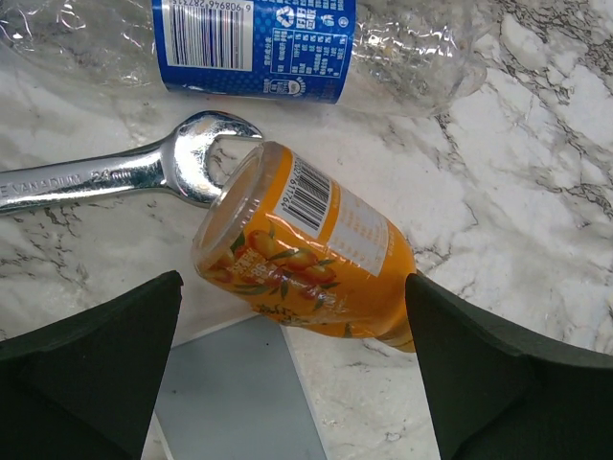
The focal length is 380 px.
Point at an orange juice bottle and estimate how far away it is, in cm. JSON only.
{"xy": [285, 240], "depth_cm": 13.0}
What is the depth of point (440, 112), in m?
0.216
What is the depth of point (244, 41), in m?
0.144
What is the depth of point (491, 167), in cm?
22.9
